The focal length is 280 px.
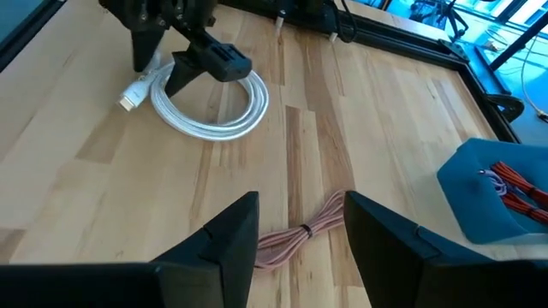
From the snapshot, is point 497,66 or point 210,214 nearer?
point 210,214

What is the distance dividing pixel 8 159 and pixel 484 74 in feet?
11.630

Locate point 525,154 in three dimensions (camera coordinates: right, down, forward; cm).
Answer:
(35.5, -0.1, 39.6)

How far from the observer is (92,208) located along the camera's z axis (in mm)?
240

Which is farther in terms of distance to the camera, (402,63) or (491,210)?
(402,63)

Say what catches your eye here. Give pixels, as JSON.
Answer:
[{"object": "pink cable", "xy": [300, 235]}]

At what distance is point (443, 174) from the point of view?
1.257 ft

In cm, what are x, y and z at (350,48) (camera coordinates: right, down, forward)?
(13.7, -20.5, 53.1)

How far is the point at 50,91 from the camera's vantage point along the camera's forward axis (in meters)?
0.291

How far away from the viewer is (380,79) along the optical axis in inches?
19.66

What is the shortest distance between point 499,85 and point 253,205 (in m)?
3.501

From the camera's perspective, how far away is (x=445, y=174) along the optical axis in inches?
14.96

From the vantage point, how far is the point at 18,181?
0.234 meters

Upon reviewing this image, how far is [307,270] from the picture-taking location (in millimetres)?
263

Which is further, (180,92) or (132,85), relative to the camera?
(180,92)

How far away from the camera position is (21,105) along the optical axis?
27.4 cm

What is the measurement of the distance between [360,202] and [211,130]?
24.6cm

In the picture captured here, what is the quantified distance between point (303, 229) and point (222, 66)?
17.7 cm
